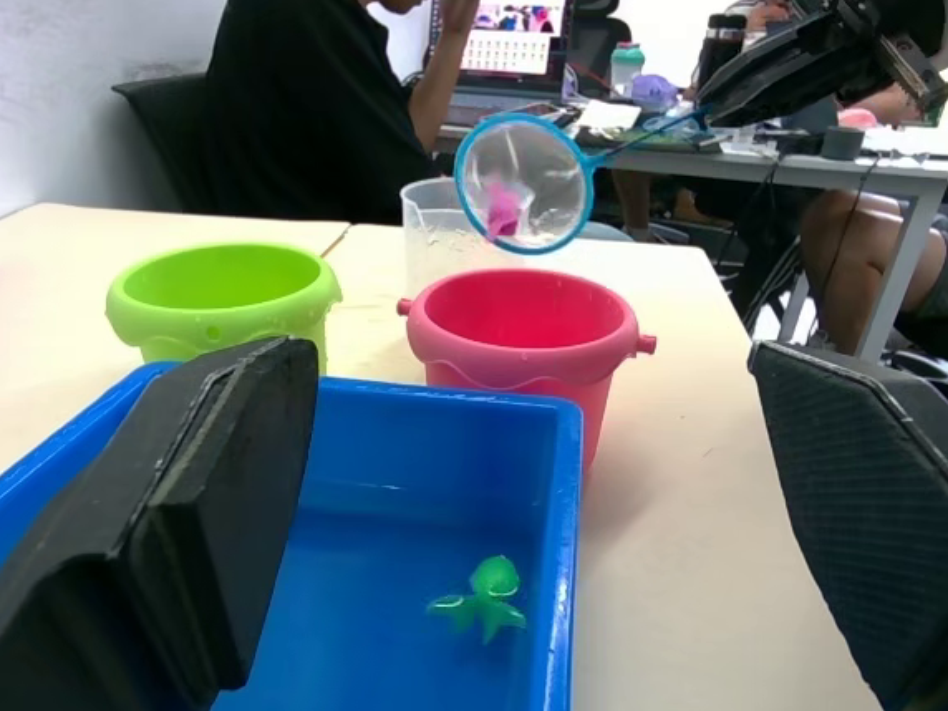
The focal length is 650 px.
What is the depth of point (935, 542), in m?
0.062
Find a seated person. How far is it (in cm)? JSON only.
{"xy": [327, 111], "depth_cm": 90.2}
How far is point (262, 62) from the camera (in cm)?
88.6
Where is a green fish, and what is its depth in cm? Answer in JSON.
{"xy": [486, 595], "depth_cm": 23.5}
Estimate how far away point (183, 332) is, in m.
0.299
